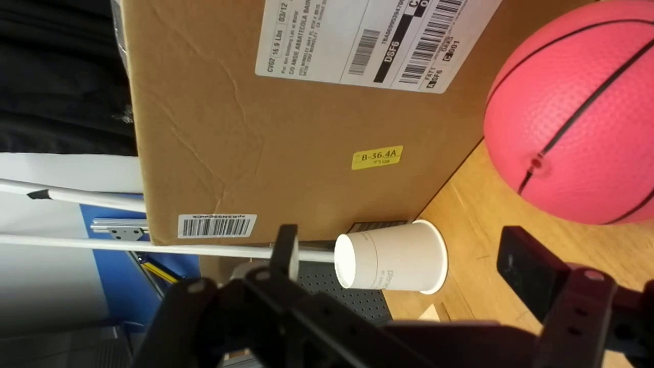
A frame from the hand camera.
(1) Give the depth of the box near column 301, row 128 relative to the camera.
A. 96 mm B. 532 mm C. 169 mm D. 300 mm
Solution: D. 300 mm
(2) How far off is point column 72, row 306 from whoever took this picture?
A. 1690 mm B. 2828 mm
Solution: A. 1690 mm
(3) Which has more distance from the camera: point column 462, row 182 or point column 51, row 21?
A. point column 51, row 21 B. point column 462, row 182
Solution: A. point column 51, row 21
